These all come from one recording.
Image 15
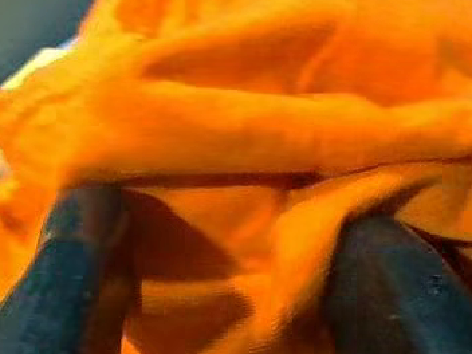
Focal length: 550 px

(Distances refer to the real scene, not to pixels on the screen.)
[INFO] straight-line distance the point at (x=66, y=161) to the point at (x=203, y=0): 6.8 cm.
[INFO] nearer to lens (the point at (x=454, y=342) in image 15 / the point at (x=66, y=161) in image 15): The point at (x=454, y=342) in image 15.
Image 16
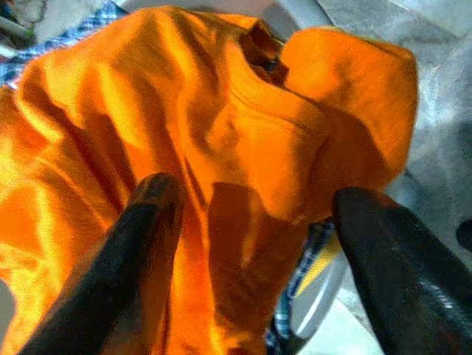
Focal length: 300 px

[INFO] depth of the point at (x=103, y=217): 10.9 cm.
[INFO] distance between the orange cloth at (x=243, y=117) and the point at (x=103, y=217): 6.5 cm.
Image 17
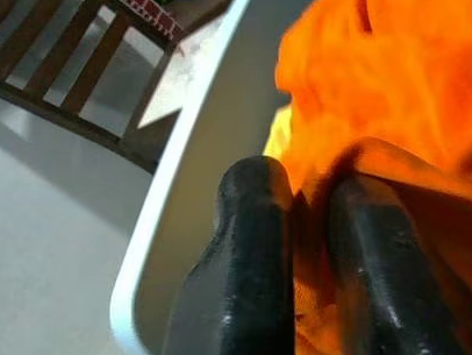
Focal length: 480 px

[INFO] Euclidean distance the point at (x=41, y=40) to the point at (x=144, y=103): 27.3 cm.
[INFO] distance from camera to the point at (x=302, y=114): 24.6 cm.
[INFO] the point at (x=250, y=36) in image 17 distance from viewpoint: 40.3 cm.
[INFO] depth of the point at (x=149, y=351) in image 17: 29.0 cm.
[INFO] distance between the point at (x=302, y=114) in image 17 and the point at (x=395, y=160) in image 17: 15.8 cm.
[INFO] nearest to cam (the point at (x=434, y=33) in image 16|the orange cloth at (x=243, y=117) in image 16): The orange cloth at (x=243, y=117) in image 16.
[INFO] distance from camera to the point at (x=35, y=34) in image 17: 105.0 cm.
